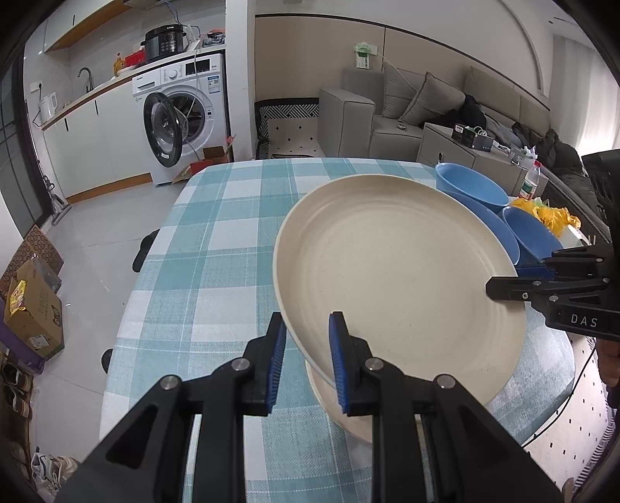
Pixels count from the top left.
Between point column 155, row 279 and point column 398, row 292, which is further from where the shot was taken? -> Point column 155, row 279.
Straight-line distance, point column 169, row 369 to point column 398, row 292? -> 23.5 cm.
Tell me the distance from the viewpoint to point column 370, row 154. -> 127.7 cm.
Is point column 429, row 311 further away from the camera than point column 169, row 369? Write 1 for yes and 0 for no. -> 0
